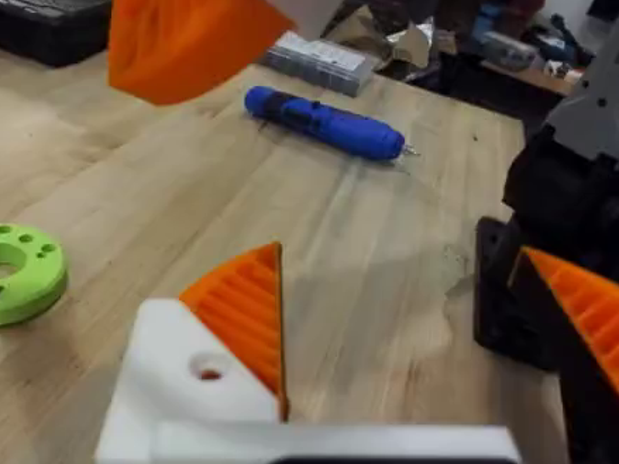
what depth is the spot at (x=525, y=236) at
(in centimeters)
44.6 cm
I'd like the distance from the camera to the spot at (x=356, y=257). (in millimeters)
477 mm
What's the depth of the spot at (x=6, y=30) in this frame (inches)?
24.5 in
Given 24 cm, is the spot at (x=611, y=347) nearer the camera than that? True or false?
true
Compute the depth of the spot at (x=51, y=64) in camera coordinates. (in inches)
24.9 in
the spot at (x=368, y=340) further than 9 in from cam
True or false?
true
